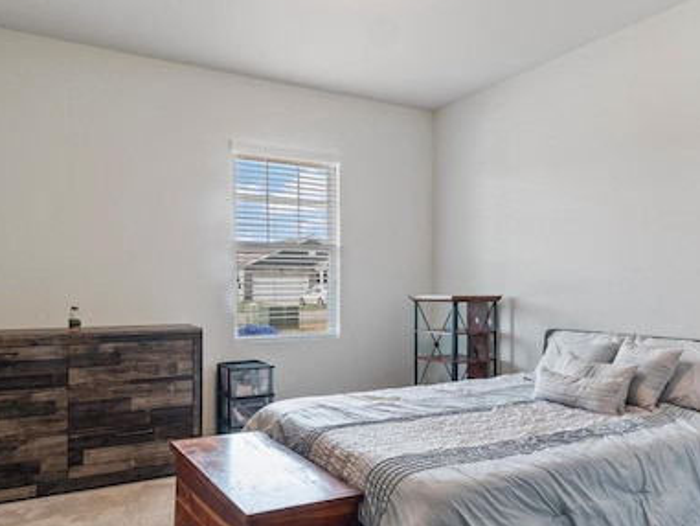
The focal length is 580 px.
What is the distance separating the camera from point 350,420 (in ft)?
8.70

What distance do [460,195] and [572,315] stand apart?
1.59 meters

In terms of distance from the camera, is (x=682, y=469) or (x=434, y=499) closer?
(x=434, y=499)

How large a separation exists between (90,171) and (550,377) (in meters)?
3.29

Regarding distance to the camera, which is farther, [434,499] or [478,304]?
[478,304]

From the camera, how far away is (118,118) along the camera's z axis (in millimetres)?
4213

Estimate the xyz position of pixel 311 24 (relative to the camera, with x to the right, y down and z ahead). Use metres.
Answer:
(-0.24, -1.48, 3.74)

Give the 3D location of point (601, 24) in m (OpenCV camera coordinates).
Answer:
(1.59, -1.50, 3.70)

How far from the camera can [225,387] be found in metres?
4.30

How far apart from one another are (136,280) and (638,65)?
3.63m

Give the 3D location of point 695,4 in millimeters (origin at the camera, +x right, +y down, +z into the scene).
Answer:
(1980, -1474, 3339)

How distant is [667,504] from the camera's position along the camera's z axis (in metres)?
2.24

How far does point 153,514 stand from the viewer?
10.3 ft

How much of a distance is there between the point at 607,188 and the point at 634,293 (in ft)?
2.38

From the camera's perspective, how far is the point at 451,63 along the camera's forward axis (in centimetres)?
434

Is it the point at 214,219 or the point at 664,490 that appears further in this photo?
the point at 214,219

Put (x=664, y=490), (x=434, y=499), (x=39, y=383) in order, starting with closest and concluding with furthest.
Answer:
(x=434, y=499) → (x=664, y=490) → (x=39, y=383)

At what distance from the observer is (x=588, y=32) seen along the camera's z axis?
3799 mm

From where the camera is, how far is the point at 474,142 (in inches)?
197

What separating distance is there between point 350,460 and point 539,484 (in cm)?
69

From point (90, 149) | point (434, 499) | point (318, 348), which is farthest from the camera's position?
point (318, 348)

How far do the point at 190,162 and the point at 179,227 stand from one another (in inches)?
19.2

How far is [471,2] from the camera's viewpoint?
343 centimetres
